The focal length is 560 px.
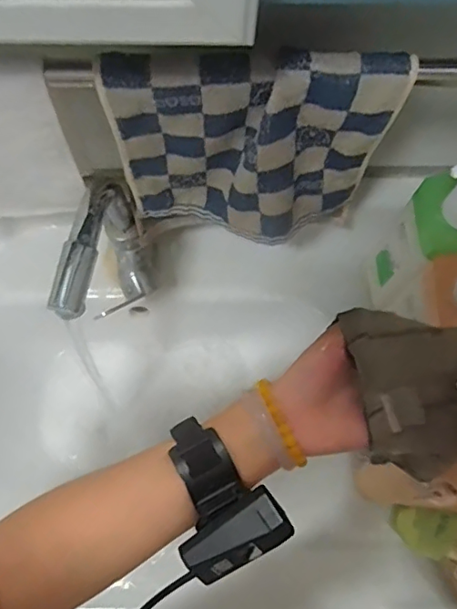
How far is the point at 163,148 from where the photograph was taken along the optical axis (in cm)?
44.5

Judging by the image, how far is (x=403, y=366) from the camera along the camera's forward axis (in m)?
0.400

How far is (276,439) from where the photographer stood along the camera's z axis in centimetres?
38.6

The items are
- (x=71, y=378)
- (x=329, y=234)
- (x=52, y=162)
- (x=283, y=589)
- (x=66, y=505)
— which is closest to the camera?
(x=66, y=505)

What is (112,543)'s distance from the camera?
350 mm

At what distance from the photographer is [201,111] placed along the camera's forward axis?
1.279ft

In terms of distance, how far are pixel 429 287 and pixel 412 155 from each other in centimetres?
18.3

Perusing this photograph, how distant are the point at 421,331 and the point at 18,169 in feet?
1.131

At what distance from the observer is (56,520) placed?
0.339 meters

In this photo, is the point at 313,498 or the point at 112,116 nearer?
the point at 112,116

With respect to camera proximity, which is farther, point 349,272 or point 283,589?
point 349,272

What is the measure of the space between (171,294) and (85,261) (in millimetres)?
247

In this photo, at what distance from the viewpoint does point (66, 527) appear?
0.339m

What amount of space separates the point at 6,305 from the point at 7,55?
1.361 feet

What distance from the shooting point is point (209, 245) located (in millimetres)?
665

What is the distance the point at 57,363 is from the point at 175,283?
0.666 feet

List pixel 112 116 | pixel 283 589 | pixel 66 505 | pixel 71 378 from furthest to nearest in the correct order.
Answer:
1. pixel 71 378
2. pixel 283 589
3. pixel 112 116
4. pixel 66 505

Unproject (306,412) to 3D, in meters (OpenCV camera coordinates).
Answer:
(0.055, 0.077, 0.395)

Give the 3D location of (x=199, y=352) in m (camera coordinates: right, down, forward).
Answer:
(-0.041, 0.068, 0.794)

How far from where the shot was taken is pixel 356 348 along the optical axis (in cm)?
39.1

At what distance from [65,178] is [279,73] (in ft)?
0.689

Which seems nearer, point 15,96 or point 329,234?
point 15,96

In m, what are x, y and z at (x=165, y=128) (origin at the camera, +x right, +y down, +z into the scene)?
(-0.047, -0.130, 0.415)
